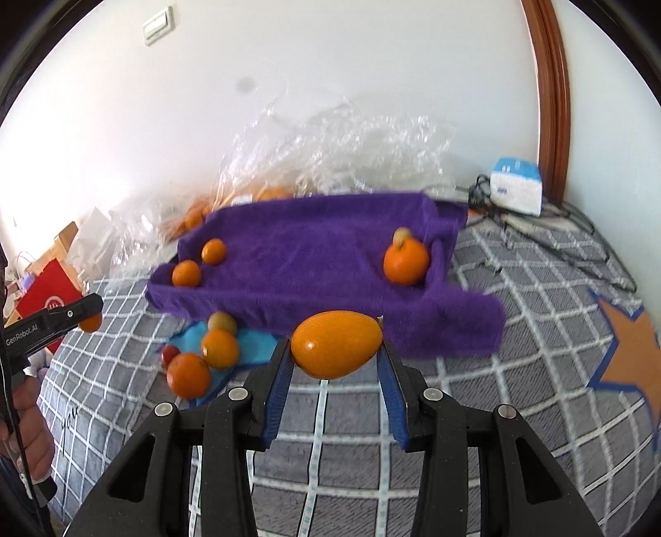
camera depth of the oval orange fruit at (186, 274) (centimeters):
27
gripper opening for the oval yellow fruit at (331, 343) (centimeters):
4
